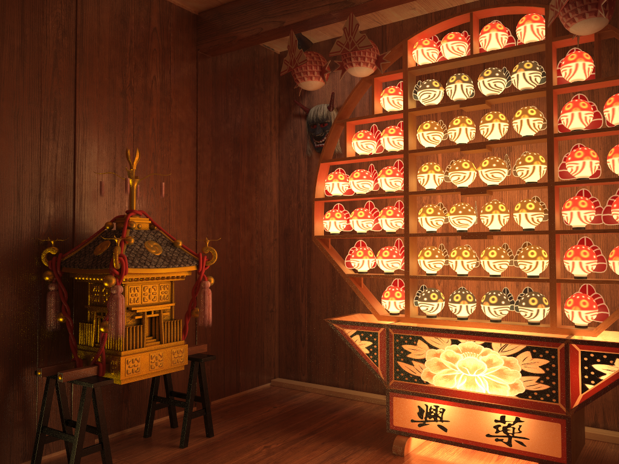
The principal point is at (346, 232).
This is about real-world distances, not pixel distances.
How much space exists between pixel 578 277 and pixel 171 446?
7.07ft

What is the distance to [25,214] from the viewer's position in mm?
2523

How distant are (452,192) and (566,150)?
2.64 feet

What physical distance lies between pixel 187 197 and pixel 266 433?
1.50 meters

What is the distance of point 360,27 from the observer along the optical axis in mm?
3683

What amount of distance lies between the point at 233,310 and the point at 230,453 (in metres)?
1.18

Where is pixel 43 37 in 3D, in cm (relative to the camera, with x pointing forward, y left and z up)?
(261, 148, 95)

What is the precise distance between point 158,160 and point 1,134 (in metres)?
0.86

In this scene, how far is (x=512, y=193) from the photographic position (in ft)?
10.3

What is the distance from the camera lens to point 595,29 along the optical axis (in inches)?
85.1

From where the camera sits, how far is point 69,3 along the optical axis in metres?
2.73

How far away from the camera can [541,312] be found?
8.04 feet

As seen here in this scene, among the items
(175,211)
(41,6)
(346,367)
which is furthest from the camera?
(346,367)

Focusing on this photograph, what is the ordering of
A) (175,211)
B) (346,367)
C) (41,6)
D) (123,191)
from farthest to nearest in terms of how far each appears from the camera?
1. (346,367)
2. (175,211)
3. (123,191)
4. (41,6)

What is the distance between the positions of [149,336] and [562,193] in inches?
91.4

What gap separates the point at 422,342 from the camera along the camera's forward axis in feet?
8.59

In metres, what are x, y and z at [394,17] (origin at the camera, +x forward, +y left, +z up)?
(3.53, -0.31, 1.42)

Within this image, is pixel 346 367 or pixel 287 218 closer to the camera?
pixel 346 367

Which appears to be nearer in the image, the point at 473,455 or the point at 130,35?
the point at 473,455

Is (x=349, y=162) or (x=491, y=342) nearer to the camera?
(x=491, y=342)

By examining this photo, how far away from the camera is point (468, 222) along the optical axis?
8.73 ft

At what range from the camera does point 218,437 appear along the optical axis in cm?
286

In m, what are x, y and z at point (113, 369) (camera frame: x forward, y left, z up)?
(2.40, 1.05, -0.62)
